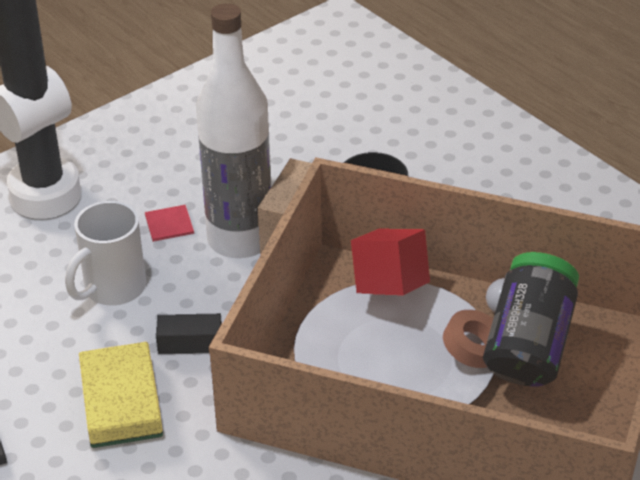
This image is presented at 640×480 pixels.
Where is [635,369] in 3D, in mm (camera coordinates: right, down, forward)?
(323, 133, 1548)

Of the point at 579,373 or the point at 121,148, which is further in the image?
the point at 121,148

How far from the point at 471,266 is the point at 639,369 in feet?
0.703

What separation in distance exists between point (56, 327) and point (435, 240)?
1.367ft

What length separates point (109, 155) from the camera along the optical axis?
1825 millimetres

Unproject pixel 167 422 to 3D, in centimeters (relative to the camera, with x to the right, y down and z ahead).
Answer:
(-15.2, 18.2, 150.7)

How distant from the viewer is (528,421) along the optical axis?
1.343m

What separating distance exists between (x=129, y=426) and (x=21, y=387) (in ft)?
0.471

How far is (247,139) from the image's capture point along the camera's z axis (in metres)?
1.578

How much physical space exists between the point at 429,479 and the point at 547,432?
14.9cm

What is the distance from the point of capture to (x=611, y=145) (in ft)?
10.983

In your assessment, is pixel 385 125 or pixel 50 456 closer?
pixel 50 456

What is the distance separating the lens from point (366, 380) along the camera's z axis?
138.3 cm

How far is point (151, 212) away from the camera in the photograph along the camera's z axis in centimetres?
173.8

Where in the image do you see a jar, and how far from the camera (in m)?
(532, 319), 1.460 m

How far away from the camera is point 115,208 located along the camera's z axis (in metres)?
1.623

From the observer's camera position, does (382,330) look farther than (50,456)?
Yes

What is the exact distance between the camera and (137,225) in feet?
5.223
